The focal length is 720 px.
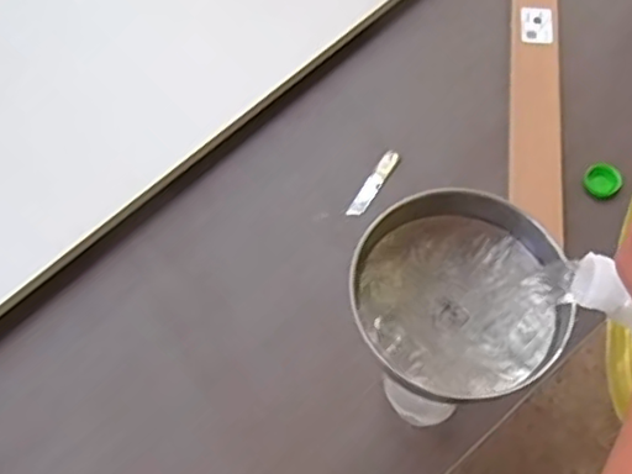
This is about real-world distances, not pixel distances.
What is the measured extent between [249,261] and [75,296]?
199 millimetres

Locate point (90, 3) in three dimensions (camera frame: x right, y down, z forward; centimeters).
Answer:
(-35.4, -36.7, 112.8)

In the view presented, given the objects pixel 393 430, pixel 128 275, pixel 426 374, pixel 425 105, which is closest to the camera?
pixel 426 374

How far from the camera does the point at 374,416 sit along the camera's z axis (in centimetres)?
74.3

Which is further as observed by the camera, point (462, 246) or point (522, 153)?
point (522, 153)

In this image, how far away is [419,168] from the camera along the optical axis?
2.852 ft

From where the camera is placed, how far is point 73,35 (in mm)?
1143

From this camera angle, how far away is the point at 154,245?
82.7cm

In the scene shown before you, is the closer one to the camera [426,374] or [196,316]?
[426,374]

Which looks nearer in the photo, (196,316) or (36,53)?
(196,316)

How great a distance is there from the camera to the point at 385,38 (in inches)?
38.39

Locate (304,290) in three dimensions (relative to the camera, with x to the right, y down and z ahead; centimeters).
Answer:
(-1.3, 6.0, 80.8)

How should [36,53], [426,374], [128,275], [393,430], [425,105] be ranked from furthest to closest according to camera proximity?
[36,53] → [425,105] → [128,275] → [393,430] → [426,374]

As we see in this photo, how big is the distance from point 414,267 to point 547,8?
55.4 cm

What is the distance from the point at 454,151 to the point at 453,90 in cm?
9.3

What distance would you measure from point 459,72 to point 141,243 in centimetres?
45.9

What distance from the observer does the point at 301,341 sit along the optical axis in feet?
2.575

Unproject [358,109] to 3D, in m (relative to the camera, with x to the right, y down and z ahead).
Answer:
(0.054, -0.162, 0.911)

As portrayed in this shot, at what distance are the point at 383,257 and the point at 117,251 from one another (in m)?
0.397

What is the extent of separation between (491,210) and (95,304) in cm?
45.9

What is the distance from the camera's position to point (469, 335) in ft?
1.756

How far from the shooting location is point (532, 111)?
0.893 meters

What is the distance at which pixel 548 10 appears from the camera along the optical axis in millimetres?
939
